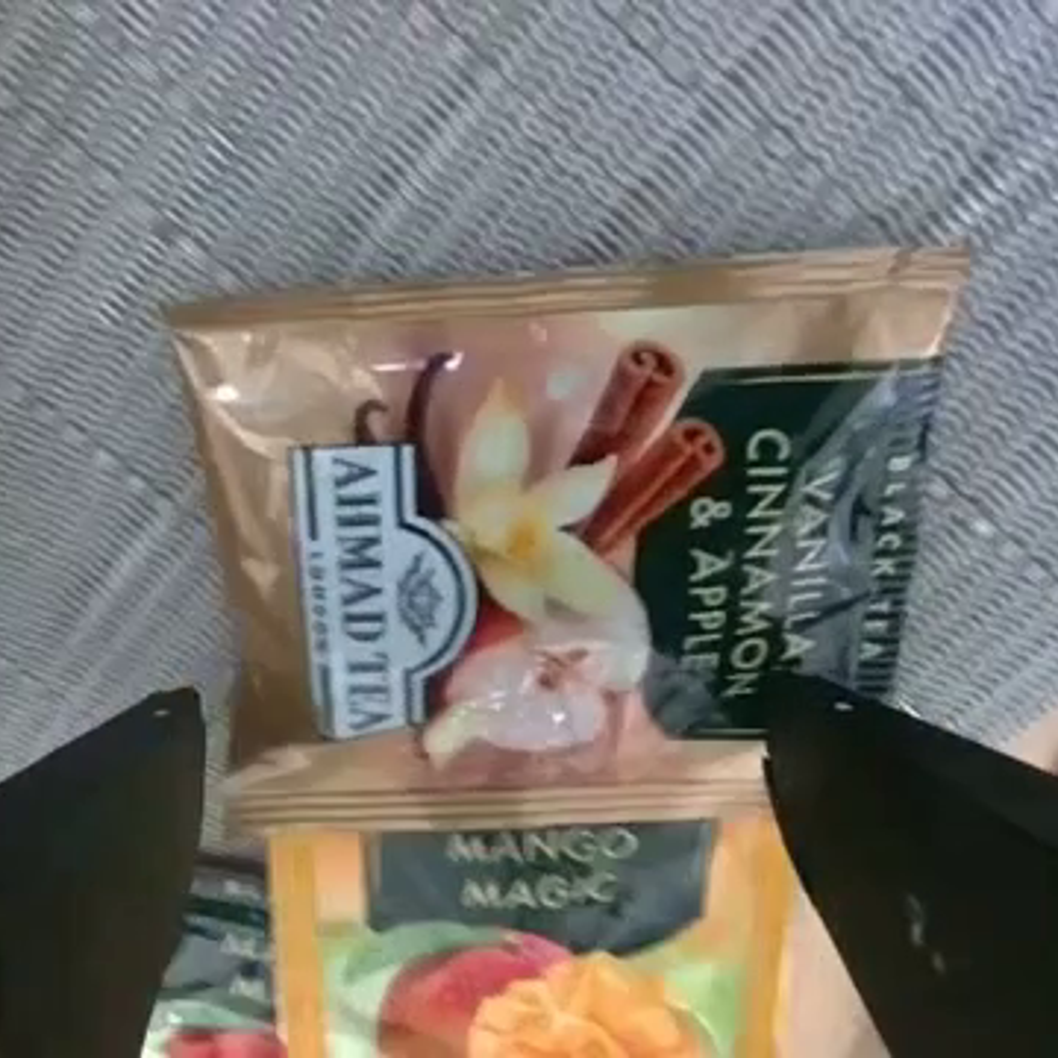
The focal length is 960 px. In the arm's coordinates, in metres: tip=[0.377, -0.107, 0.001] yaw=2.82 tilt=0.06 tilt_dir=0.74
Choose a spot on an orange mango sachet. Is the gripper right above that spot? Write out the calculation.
Orange mango sachet: at (506, 938)
Going straight down, the gripper lands at: (478, 705)
Gap right in the image ≈ 0.004 m
Gap up in the image ≈ -0.024 m
Image right, in the arm's axes = (cos(yaw), sin(yaw)) = (cos(2.82), sin(2.82)) = (-0.949, 0.316)
Image up, in the arm's axes = (-sin(yaw), cos(yaw)) = (-0.316, -0.949)
Move = gap right × image right + gap up × image up = 0.004 × (-0.949, 0.316) + (-0.024) × (-0.316, -0.949) = (0.004, 0.024) m
New position = tip + move = (0.377, -0.107) + (0.004, 0.024) = (0.381, -0.083) m
Length of the move = √(0.004² + 0.024²) = 0.024 m
Lined up (within 0.02 m)? 0.024 ≥ 0.02, so no
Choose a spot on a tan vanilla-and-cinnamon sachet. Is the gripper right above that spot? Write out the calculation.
Tan vanilla-and-cinnamon sachet: at (574, 504)
Going straight down, the gripper lands at: (478, 705)
Gap right in the image ≈ 0.009 m
Gap up in the image ≈ 0.028 m
Image right, in the arm's axes = (cos(yaw), sin(yaw)) = (cos(2.82), sin(2.82)) = (-0.949, 0.316)
Image up, in the arm's axes = (-sin(yaw), cos(yaw)) = (-0.316, -0.949)
Move = gap right × image right + gap up × image up = 0.009 × (-0.949, 0.316) + 0.028 × (-0.316, -0.949) = (-0.017, -0.024) m
New position = tip + move = (0.377, -0.107) + (-0.017, -0.024) = (0.360, -0.131) m
Length of the move = √((-0.017)² + (-0.024)²) = 0.029 m
Lined up (within 0.02 m)? 0.029 ≥ 0.02, so no
